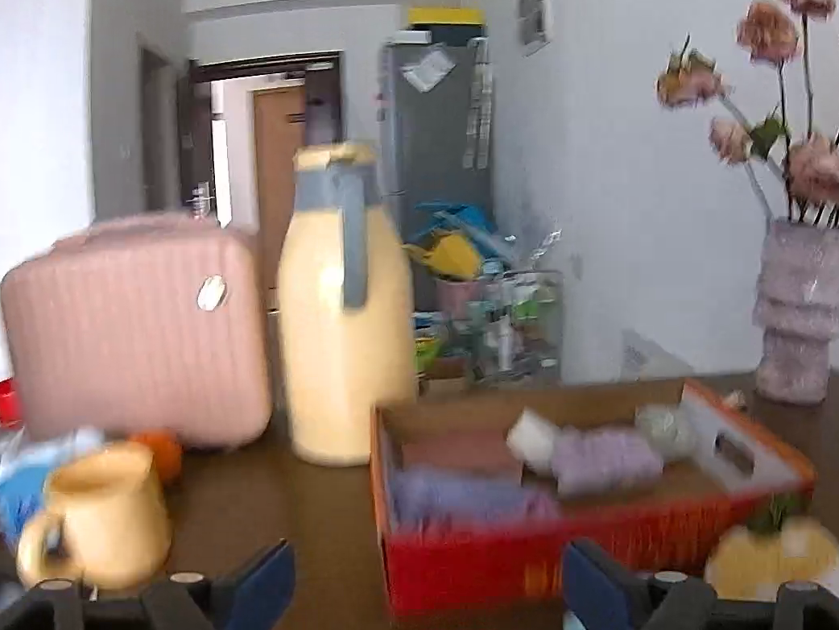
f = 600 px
Should I tell someone to clear more table space for the purple cloth at (601,459) than for the cream thermos jug?
[A] no
[B] yes
[A] no
If I poke the pink case at (136,325) on its left side, will it slide toward the centre of the photo?
[A] yes
[B] no
[A] yes
